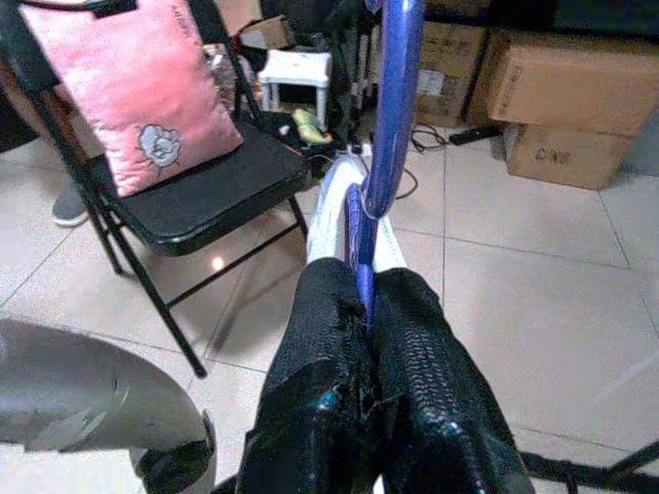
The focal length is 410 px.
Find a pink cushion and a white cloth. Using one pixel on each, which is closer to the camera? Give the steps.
Pink cushion: pixel (134, 71), depth ≈ 73.6 cm
White cloth: pixel (346, 172), depth ≈ 12.8 cm
Depths: 12.8 < 73.6
Closer: white cloth
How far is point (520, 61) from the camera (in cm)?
118.8
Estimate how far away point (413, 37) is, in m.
0.06
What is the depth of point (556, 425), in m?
0.85
